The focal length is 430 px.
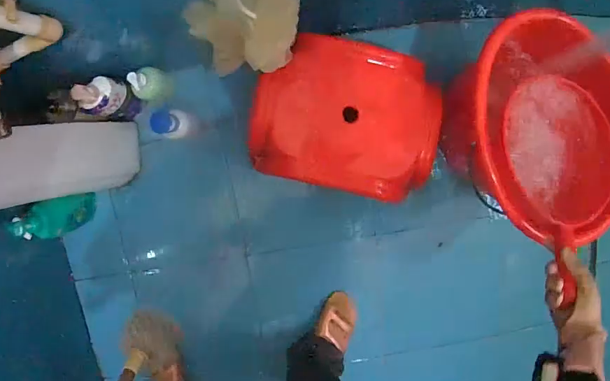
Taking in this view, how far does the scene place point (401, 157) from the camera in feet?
2.419

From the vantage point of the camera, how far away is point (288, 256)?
3.248 ft

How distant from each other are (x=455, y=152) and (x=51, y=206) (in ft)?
2.910

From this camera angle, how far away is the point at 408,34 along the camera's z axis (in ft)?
2.982

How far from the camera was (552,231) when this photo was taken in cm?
53.1

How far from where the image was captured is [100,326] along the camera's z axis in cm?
99.7

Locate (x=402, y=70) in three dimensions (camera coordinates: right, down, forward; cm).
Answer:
(18.7, -21.6, 74.8)

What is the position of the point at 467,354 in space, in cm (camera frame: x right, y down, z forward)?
(41.5, 36.4, 92.8)

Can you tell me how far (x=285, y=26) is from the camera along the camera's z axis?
21.05 inches

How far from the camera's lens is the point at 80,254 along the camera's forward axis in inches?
37.37

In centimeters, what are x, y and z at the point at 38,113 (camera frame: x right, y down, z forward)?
(-50.1, -16.7, 70.7)

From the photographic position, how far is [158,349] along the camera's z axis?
57.1cm

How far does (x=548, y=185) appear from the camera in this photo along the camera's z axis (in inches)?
22.40
